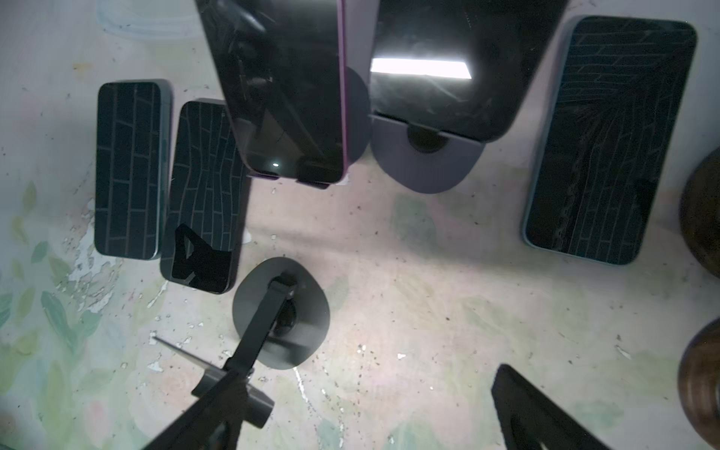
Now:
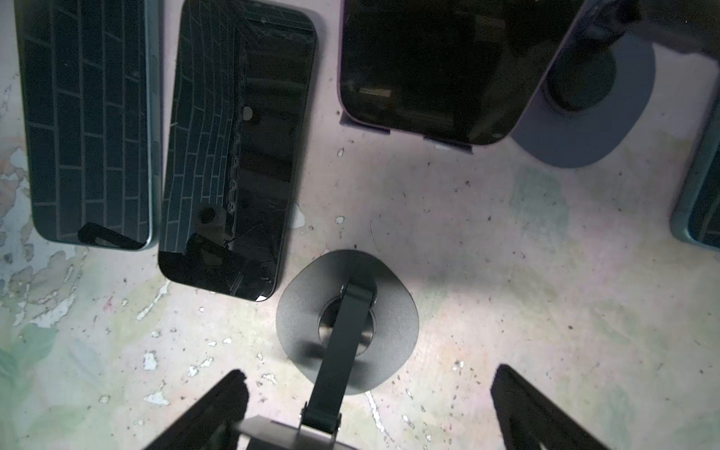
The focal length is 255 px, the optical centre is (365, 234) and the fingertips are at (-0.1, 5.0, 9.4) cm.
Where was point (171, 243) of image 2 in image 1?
[167, 254]
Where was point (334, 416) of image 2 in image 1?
[246, 368]
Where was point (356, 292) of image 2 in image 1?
[277, 286]
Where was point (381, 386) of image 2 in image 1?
[304, 363]
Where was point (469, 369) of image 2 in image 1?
[369, 352]
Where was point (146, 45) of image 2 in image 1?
[160, 134]
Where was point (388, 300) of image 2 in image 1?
[306, 295]
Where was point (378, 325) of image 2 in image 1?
[300, 314]
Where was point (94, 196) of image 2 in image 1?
[129, 226]
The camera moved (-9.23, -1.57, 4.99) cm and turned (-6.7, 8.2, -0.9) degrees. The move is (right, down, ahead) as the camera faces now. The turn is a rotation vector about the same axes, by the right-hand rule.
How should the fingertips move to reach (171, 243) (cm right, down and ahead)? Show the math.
In image 1: (167, 254)
Lens distortion: small
Corrected for the turn = (167, 254) rotated by (6.7, -8.2, 0.9) degrees = (101, 221)
Shift in x = 101 − 171 = -70 px
Pixels from centre = 101 − 365 = -264 px
Depth = (focal length × move right − pixels from centre × move ahead) / shift = (255 × (-9.23) − (-264) × 4.99) / (-70) = (-2353.65 − (-1317.36)) / (-70) = -1036.29 / (-70) = 14.8 cm
Right of the camera ≈ -11.4 cm
Down from the camera ≈ 0.4 cm
From the fingertips = (right, down, depth) − fingertips = (-11.4, 0.4, 14.8) − (-0.1, 5.0, 9.4) = (-11.3, -4.6, 5.4) cm
Between the fingers? no
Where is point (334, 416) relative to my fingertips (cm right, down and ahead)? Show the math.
In image 1: (246, 368)
Lens distortion: small
Corrected for the turn = (246, 368) rotated by (6.7, -8.2, 0.9) degrees = (204, 339)
Shift in x = 204 − 334 = -130 px
Pixels from centre = 204 − 365 = -161 px
Depth = (focal length × move right − pixels from centre × move ahead) / shift = (255 × (-9.23) − (-161) × 4.99) / (-130) = (-2353.65 − (-803.39)) / (-130) = -1550.26 / (-130) = 11.9 cm
Right of the camera ≈ -1.5 cm
Down from the camera ≈ 8.0 cm
From the fingertips = (right, down, depth) − fingertips = (-1.5, 8.0, 11.9) − (-0.1, 5.0, 9.4) = (-1.4, 3.0, 2.5) cm
Between the fingers? no
